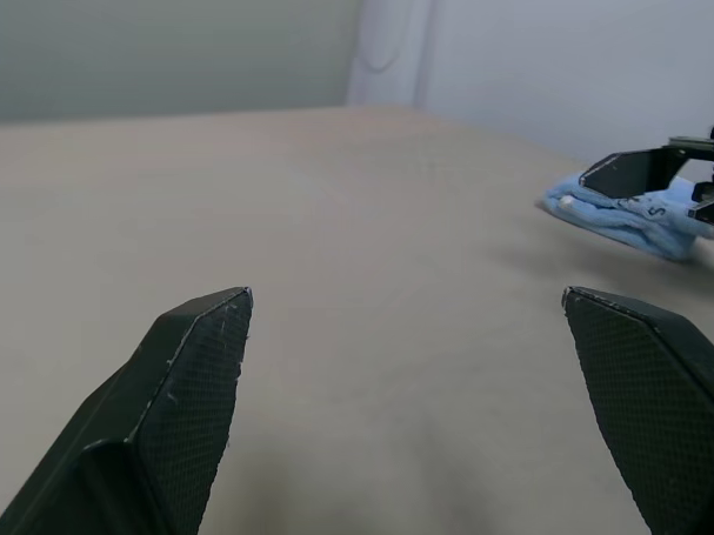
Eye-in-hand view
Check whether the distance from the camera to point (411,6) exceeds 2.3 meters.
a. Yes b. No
b.
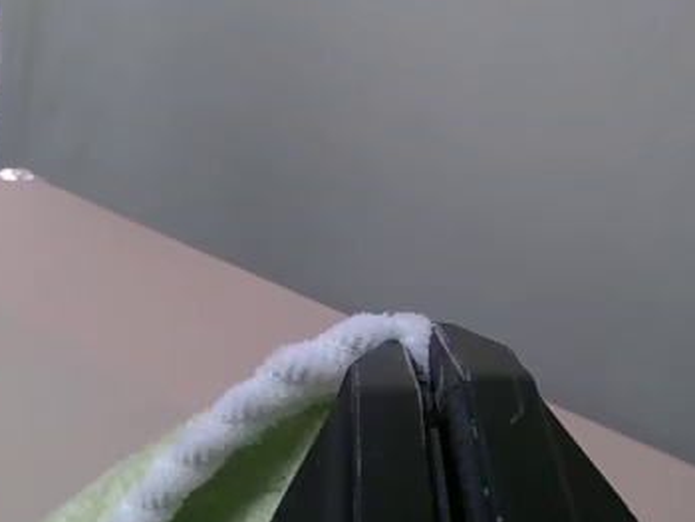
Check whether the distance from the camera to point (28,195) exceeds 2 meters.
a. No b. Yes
a.
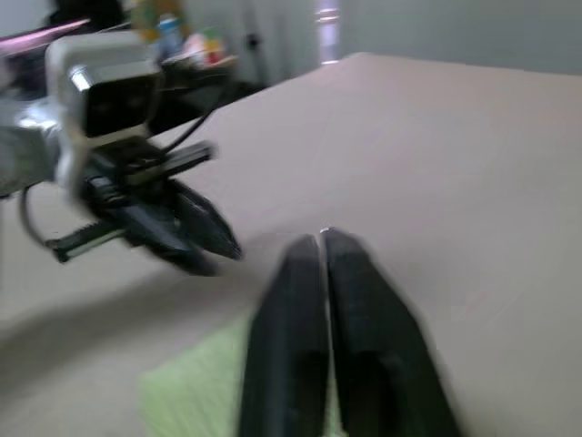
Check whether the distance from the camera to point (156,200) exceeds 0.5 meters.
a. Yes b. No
b.
